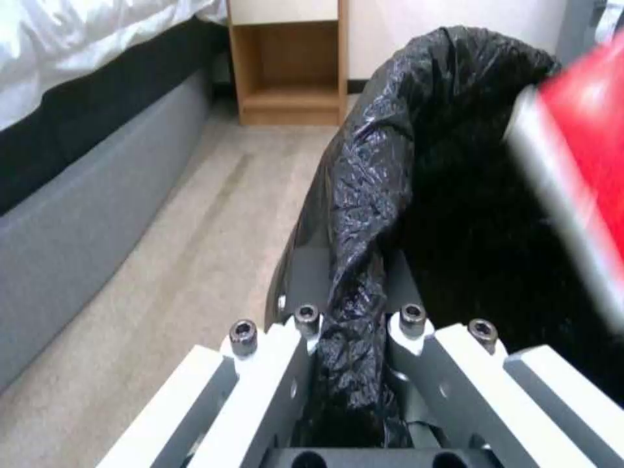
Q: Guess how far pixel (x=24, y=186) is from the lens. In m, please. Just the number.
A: 0.518
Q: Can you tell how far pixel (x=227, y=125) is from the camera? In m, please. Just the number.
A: 1.267
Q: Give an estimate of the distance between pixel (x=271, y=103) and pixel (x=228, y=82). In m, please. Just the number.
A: 0.397
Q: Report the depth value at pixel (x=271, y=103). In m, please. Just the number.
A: 1.214
